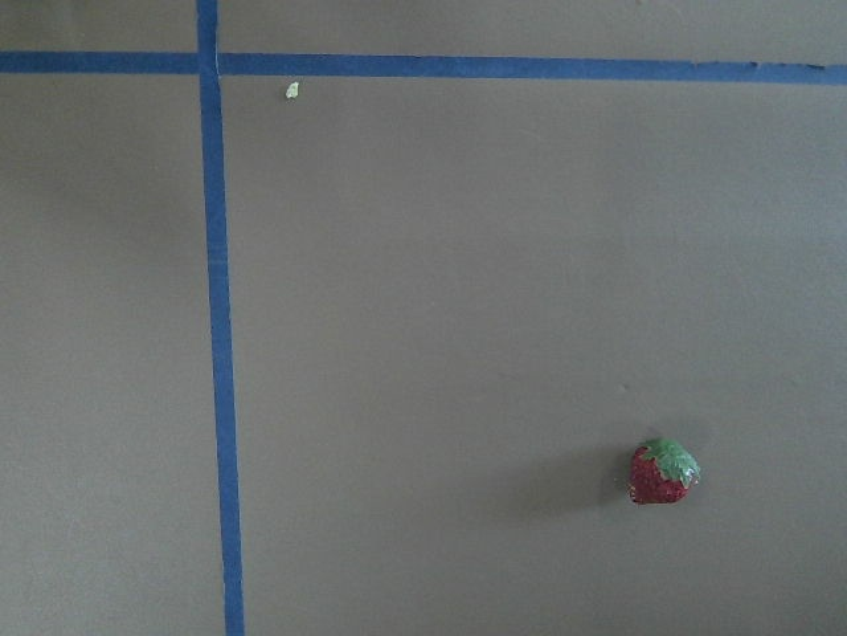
Input: Check whether the strawberry at (663, 469) measures more than 7 cm from side to side.
Output: No
Input: Estimate the distance between the camera and the strawberry at (663, 469). In cm, please. Round it.
Output: 30
